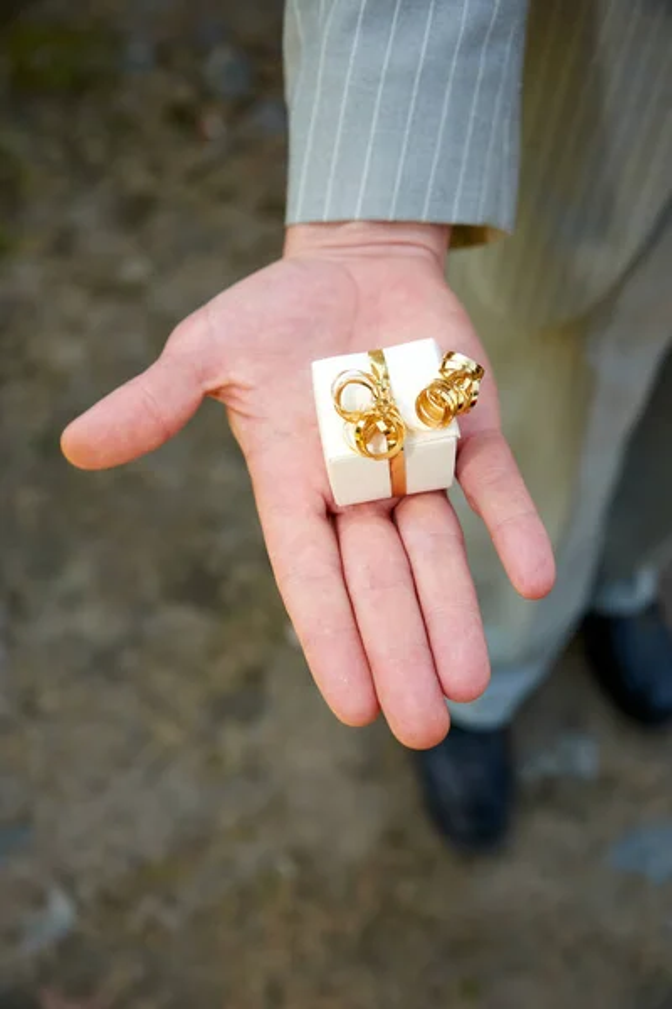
Q1. Before the grasp: does the black shoe near (x=469, y=787) fit within a 7 centimetres grip aperture? (Y/N)
A1. N

